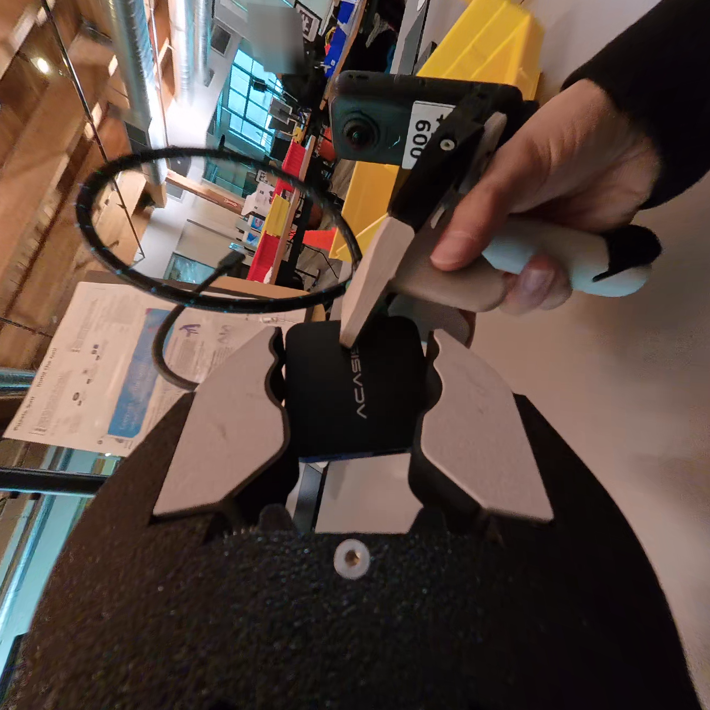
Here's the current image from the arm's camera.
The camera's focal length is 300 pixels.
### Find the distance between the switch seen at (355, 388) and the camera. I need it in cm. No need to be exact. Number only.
13

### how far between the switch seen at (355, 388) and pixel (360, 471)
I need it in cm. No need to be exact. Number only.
34

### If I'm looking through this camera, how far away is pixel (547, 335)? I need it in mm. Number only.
246

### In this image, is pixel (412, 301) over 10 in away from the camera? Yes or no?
no

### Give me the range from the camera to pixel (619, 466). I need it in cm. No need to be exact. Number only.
18

